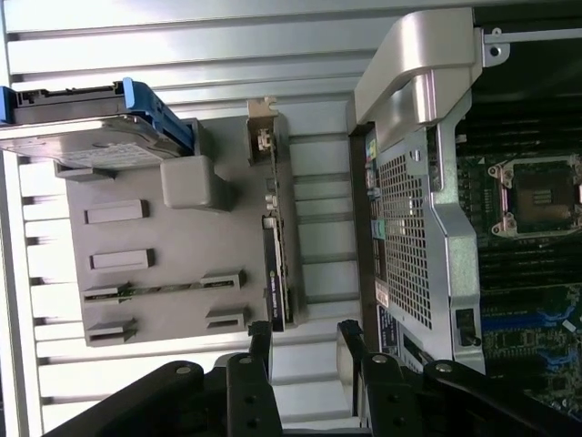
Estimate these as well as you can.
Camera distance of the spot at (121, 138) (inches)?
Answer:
8.8in
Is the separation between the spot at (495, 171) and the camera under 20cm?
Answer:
No
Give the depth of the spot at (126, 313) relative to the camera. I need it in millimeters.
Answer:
346mm
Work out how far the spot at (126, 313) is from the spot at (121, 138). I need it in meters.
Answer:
0.195m
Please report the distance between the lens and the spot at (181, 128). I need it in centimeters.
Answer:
27.5cm
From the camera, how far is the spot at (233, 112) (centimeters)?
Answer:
35.2cm
